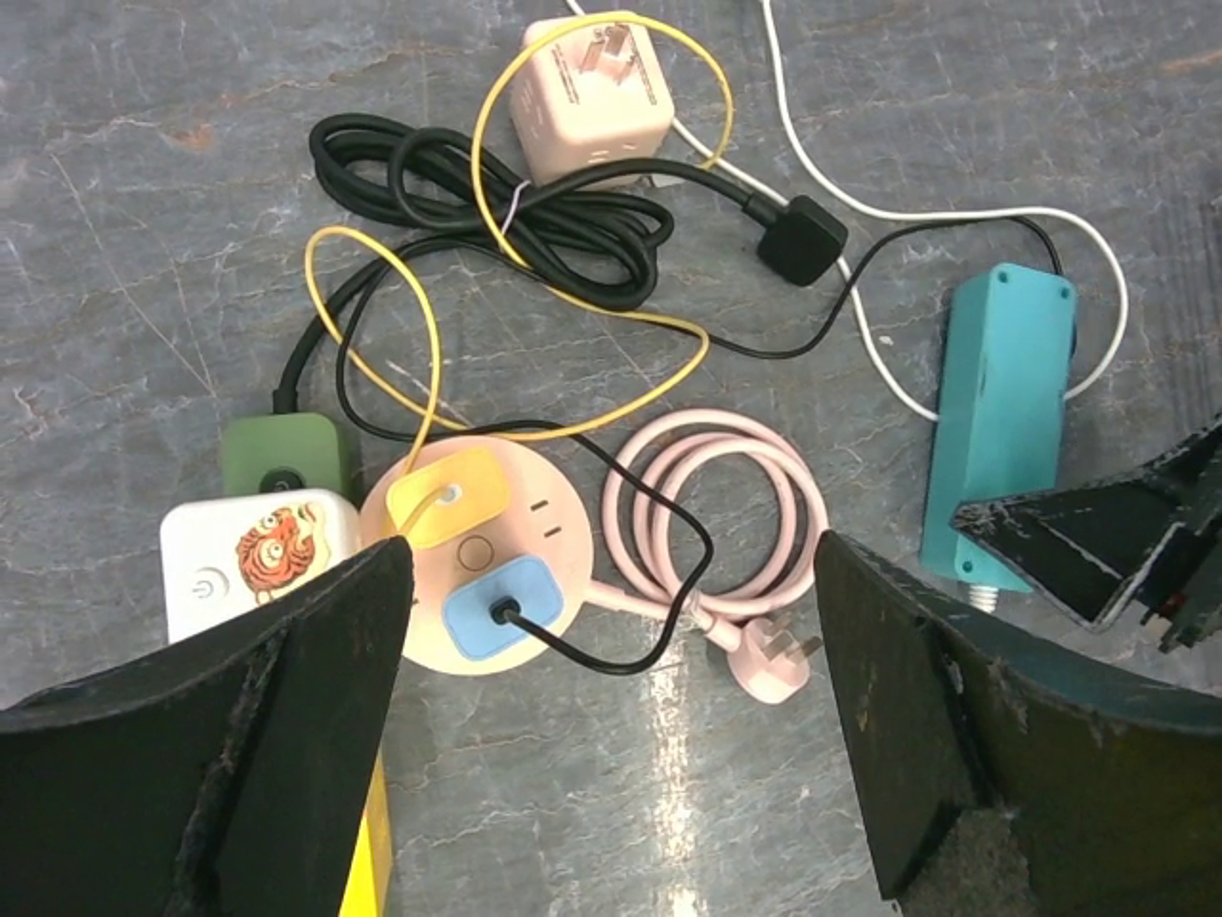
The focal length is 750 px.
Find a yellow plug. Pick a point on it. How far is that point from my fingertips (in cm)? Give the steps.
Where the fingertips would meet: pixel (613, 555), depth ≈ 14.9 cm
Yellow plug: pixel (468, 478), depth ≈ 27.5 cm
Ahead = object depth - fingertip depth = 27.5 - 14.9 = 12.6 cm
Right of the fingertips ≈ -5.5 cm
Down from the fingertips ≈ -1.2 cm
Total distance = √(ahead² + right² + down²) = √(12.6² + (-5.5)² + (-1.2)²) = 13.8 cm
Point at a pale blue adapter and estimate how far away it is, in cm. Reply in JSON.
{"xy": [1012, 314], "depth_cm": 37.4}
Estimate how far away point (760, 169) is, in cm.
39.6
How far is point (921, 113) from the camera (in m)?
0.421
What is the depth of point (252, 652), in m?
0.089
